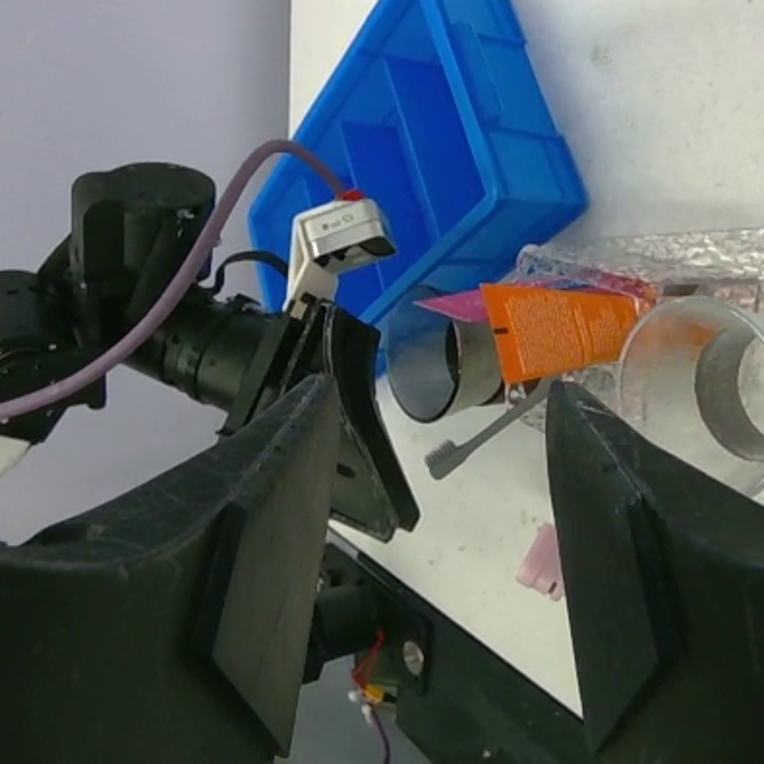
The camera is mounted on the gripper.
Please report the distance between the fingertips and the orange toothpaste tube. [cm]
19.6 centimeters
